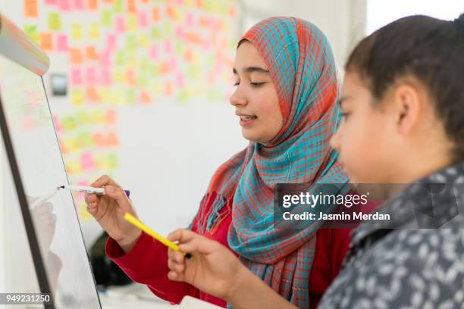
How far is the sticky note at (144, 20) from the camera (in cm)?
271.5
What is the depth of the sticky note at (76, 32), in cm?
242.0
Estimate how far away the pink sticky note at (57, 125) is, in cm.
239.8
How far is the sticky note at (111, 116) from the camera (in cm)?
259.8
